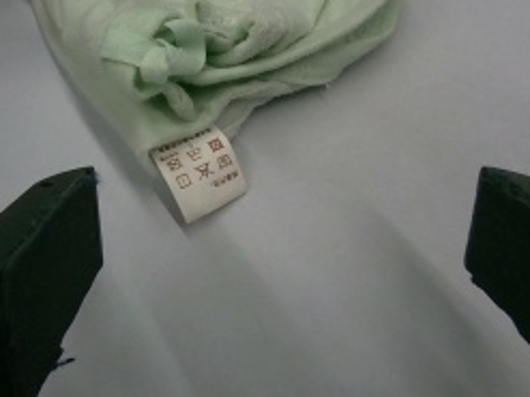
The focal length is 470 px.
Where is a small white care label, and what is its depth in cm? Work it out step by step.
Pixel: (196, 164)
Endpoints: (185, 139), (219, 208)
Size in the image = sqrt((219 - 185)**2 + (208 - 139)**2) = 77 px
Actual size ~ 2.1 cm
Distance = focal length * actual size / size in the image = 470 * 2.1 / 77 = 12.8 cm
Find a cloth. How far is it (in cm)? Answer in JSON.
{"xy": [213, 3], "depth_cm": 14.1}
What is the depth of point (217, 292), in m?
0.115
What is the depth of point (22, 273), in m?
0.062
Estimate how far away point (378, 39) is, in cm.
15.3
